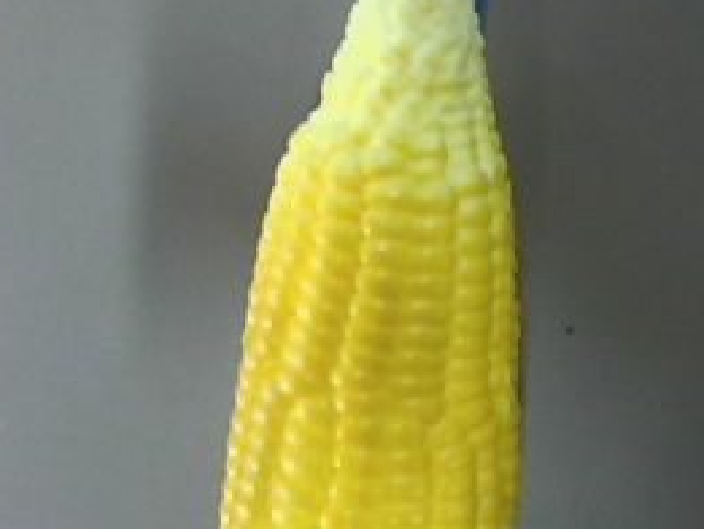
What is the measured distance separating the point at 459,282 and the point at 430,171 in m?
0.016

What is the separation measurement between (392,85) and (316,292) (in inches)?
1.24

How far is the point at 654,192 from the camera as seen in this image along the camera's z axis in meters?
0.217

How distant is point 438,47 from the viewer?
17.9 centimetres

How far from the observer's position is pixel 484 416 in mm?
184

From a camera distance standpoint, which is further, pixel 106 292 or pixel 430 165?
pixel 106 292

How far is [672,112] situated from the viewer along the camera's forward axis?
214mm

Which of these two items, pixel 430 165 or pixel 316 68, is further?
pixel 316 68

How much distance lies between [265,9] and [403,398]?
0.249 feet

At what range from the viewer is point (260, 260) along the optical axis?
0.191m

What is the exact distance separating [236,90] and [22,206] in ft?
0.143

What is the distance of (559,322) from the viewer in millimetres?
224

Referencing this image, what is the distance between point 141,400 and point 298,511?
0.184ft

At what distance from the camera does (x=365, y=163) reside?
6.94 inches

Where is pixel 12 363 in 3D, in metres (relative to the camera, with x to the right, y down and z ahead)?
(-0.061, 0.018, 0.234)

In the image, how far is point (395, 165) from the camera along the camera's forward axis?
0.577ft

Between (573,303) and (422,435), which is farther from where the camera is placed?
(573,303)

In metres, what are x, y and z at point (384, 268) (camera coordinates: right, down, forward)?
(0.005, 0.001, 0.175)

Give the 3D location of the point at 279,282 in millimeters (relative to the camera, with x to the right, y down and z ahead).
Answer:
(-11, 2, 184)

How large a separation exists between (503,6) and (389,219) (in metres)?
0.057

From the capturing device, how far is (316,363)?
0.181 metres
